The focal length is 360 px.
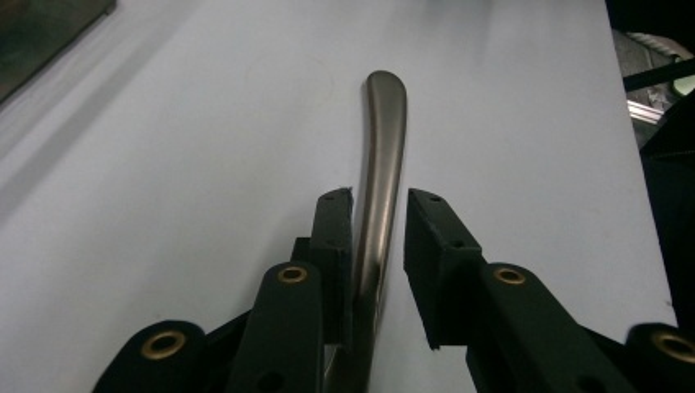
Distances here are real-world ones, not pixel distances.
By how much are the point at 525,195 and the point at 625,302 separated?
2.09 inches

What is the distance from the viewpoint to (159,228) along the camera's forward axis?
122 mm

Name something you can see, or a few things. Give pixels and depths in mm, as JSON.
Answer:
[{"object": "metal utensil handle", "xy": [382, 164], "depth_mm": 141}]

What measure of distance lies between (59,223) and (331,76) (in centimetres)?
12.2

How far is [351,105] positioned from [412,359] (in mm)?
107

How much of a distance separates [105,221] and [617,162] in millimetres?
218

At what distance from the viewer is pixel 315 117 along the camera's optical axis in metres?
0.156

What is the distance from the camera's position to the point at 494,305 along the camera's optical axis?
6.0 cm

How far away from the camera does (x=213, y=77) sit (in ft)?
0.520

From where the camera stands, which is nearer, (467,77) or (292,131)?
(292,131)

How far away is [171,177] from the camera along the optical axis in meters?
0.132

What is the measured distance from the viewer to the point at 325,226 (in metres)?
0.080

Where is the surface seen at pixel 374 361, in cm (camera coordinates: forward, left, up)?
(10.5, -0.8, -4.9)

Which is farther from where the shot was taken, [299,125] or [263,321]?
[299,125]

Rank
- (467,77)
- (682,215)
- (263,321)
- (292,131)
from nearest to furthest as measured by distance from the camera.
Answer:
(263,321), (292,131), (467,77), (682,215)

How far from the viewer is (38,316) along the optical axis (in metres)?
0.104

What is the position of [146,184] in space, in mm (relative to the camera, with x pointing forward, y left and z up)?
(129, 73, 5)

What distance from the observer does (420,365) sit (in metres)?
0.113
